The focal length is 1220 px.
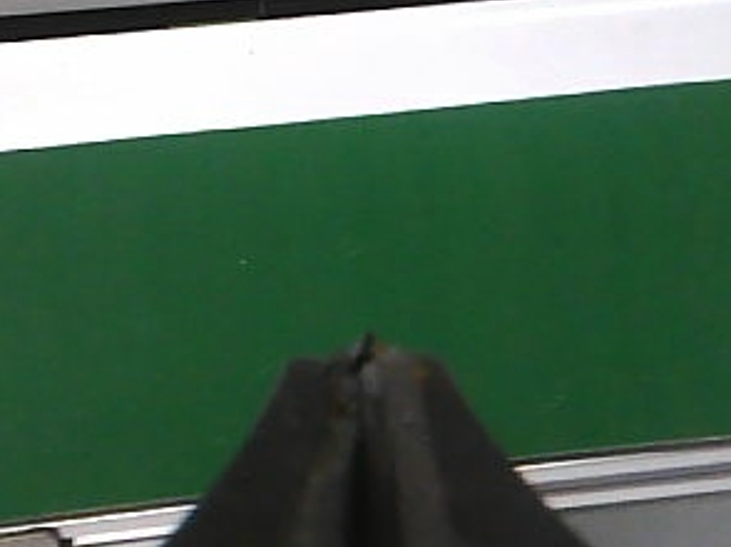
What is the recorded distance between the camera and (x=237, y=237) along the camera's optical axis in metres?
0.386

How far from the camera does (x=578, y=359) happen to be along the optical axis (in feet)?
1.135

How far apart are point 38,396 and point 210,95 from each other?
0.231 m

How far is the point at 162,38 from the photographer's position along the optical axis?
22.70 inches

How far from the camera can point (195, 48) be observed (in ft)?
1.873

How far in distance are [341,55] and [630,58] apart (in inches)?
5.23

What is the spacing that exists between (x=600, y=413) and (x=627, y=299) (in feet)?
0.142

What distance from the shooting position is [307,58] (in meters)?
0.562

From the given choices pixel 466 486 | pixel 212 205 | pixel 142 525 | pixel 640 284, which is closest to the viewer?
pixel 466 486

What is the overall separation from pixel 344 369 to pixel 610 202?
29.0 centimetres

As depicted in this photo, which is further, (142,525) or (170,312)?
(170,312)

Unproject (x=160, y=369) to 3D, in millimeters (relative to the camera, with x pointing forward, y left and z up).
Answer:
(350, 58, -27)

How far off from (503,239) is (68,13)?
29.8 centimetres

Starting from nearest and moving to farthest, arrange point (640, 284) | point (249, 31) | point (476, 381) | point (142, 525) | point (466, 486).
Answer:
point (466, 486) < point (142, 525) < point (476, 381) < point (640, 284) < point (249, 31)

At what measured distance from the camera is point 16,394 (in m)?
0.346

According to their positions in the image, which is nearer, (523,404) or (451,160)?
(523,404)

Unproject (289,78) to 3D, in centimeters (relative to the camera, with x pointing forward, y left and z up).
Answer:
(55.2, 3.5, 8.9)

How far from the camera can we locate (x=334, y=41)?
57.0 cm

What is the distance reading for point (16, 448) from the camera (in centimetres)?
33.3

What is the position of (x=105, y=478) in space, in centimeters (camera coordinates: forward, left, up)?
(32.5, 6.8, -5.3)

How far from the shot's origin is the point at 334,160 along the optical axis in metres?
0.409

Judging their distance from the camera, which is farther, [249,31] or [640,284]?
[249,31]

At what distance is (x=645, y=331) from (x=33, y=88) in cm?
32.2
